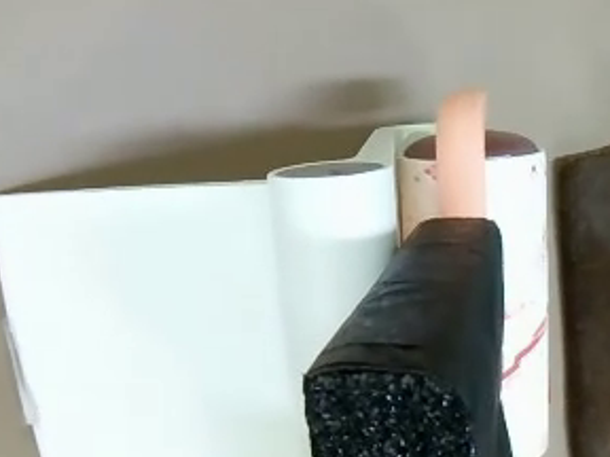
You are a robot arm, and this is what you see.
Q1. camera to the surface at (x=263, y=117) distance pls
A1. 0.235 meters.

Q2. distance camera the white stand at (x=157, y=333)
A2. 0.187 meters.

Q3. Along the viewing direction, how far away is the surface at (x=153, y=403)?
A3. 0.192 meters.

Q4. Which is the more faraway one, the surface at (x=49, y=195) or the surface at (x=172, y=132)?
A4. The surface at (x=172, y=132).

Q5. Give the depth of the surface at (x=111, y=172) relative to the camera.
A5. 0.214 meters.

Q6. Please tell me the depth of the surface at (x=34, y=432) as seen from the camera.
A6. 0.211 meters.

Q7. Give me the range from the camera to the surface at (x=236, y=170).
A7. 0.233 meters.

